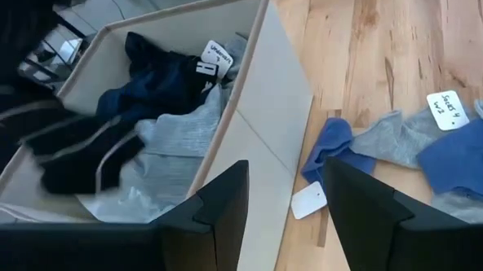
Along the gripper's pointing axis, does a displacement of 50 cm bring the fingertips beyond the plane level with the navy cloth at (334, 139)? yes
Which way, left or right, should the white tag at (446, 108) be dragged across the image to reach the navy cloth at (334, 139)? left
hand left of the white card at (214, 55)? no
